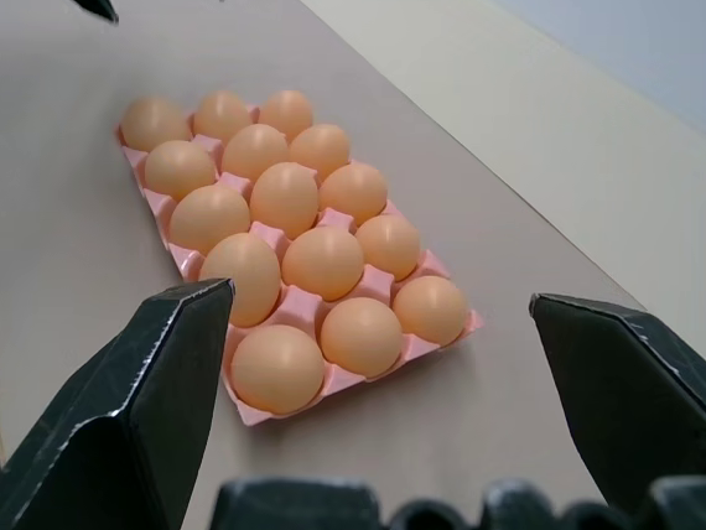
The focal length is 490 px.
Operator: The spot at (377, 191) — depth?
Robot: I'd say 11.8 in.
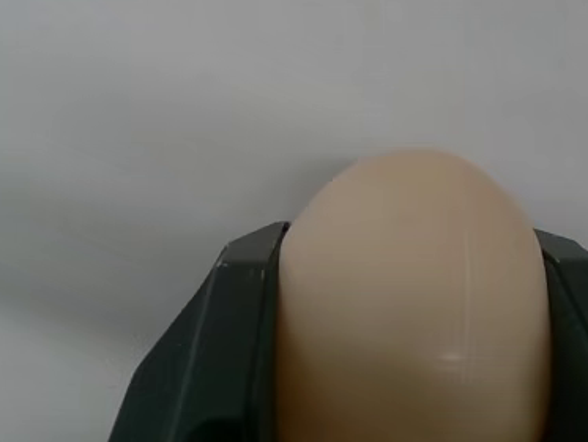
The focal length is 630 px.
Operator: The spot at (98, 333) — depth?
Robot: I'd say 3.5 in.
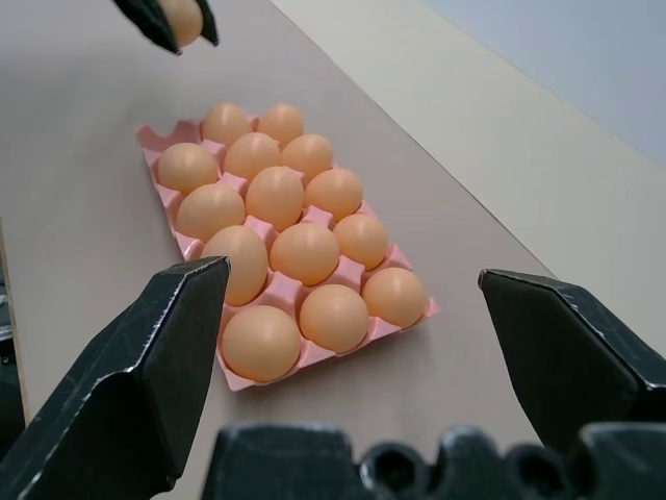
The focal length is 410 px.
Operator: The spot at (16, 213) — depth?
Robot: I'd say 10.5 in.
